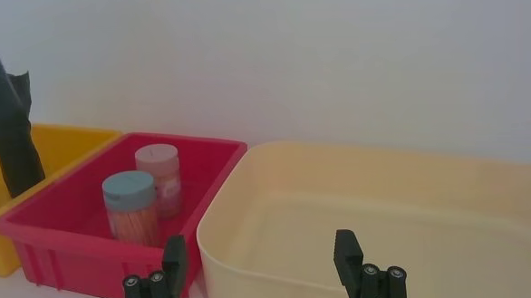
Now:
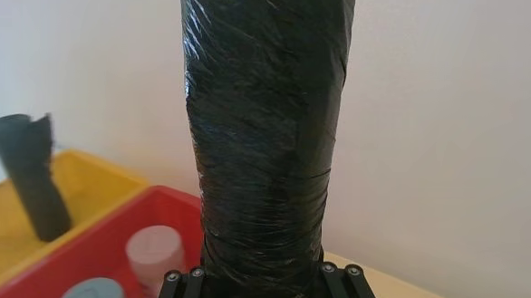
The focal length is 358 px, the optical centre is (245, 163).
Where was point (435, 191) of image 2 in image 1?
[318, 87]
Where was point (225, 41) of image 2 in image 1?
moved
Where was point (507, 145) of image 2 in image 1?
[351, 43]
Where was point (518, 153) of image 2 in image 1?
[357, 46]
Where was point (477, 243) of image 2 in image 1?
[349, 114]
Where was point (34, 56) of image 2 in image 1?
out of view
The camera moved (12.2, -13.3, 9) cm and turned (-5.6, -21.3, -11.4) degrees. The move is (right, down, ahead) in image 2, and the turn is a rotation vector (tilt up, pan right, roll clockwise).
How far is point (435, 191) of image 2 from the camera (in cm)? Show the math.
Match in image 1: (318, 87)
Lens distortion: small
Corrected for the turn = (318, 87) rotated by (5.6, 21.3, 11.4) degrees = (501, 67)
Shift in y = 67 - 191 = -124 px
Pixels from centre = 67 - 163 = -96 px
Depth = (focal length × move down - pixels from centre × move ahead) / shift = (358 × (-13.3) - (-96) × 9) / (-124) = (-4761.4 - (-864)) / (-124) = -3897.4 / (-124) = 31.4 cm
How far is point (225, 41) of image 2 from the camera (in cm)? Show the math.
Match in image 1: it moved, so can't triangulate
Estimated depth ≈ 8.8 cm
